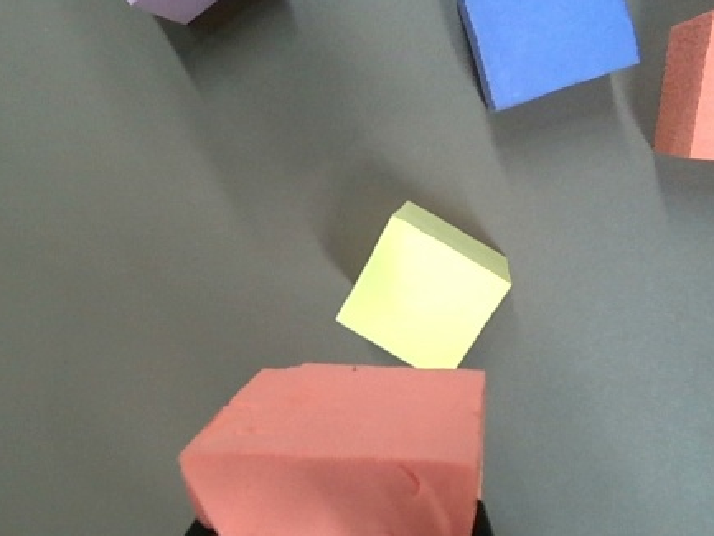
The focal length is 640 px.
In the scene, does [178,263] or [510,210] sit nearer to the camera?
[510,210]

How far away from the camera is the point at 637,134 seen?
12.74 inches

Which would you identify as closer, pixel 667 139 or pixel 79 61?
pixel 667 139

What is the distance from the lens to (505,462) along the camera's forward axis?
14.83 inches

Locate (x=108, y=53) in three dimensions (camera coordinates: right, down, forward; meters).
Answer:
(-0.136, -0.117, 0.363)

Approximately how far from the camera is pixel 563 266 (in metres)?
0.345

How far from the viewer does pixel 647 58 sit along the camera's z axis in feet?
1.035

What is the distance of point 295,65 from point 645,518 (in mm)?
331

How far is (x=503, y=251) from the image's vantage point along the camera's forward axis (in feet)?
1.145

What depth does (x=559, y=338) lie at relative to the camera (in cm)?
35.4

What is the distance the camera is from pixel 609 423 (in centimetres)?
36.0

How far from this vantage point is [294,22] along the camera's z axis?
342 mm

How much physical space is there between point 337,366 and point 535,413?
0.729ft

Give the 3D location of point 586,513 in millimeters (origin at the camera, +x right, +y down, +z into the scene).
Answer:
(140, 150, 375)

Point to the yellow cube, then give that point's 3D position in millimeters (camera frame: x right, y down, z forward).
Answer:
[422, 289], at (31, 10, 300)

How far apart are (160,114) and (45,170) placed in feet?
0.267

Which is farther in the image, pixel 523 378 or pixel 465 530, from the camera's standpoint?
pixel 523 378

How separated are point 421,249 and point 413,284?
0.017 m
